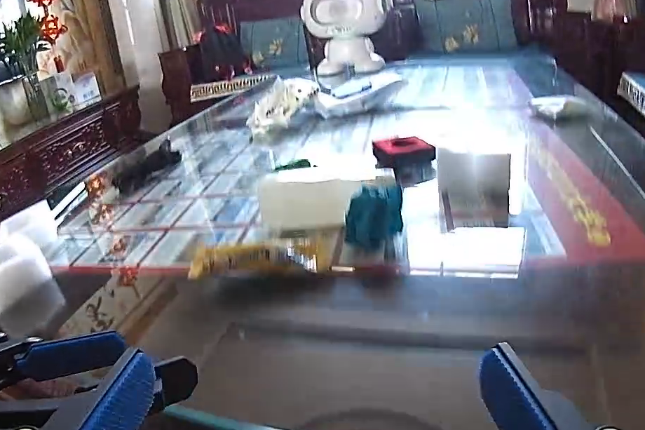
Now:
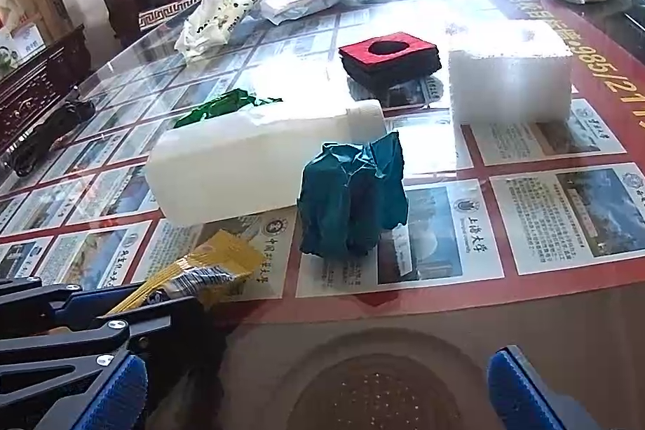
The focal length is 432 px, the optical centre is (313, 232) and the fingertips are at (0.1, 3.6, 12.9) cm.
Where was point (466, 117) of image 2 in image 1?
[446, 189]
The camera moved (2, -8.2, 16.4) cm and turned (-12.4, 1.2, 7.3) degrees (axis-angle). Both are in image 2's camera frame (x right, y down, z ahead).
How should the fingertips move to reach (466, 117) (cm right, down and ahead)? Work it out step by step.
Same point in image 1: (446, 189)
Lens distortion: too large to triangulate
Depth ~ 26.3 cm
Right of the camera ~ 10.0 cm
Down from the camera ~ -7.5 cm
Offset = (right, down, depth) - fingertips = (10.0, -7.5, 26.3) - (0.1, 3.6, 12.9) = (9.9, -11.1, 13.4) cm
Between the fingers? no
